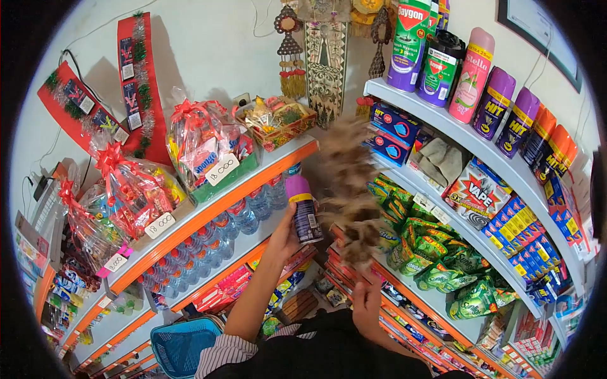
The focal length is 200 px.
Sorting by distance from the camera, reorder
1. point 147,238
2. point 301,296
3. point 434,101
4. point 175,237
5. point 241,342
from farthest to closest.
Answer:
point 301,296 → point 175,237 → point 147,238 → point 434,101 → point 241,342

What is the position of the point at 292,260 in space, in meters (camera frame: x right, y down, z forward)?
(-0.104, 0.437, 1.242)

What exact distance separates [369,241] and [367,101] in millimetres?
349

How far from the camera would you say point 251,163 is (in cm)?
52.8

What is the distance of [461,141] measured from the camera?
0.28 metres

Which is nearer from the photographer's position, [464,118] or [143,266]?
[464,118]

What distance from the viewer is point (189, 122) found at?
0.36m

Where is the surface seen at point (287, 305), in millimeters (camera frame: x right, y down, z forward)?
(-183, 966, 1497)

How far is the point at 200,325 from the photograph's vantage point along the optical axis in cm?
73.8

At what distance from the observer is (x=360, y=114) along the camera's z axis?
0.47 m

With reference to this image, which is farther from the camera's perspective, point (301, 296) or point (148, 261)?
point (301, 296)

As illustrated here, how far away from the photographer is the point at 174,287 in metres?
0.61

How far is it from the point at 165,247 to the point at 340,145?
20.74 inches

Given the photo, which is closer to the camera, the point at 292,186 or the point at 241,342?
the point at 241,342

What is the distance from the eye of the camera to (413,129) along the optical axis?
1.304 ft

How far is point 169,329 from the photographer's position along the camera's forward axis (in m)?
0.61

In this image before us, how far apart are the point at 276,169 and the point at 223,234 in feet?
1.30

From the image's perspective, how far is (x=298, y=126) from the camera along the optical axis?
1.830 feet

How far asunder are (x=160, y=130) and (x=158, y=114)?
0.05 metres

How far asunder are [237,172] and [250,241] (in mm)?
407

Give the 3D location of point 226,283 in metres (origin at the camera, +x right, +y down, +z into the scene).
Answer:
(-0.427, 0.458, 0.872)

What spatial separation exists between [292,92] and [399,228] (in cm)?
63.6

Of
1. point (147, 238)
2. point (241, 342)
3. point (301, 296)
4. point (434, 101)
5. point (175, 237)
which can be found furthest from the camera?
point (301, 296)
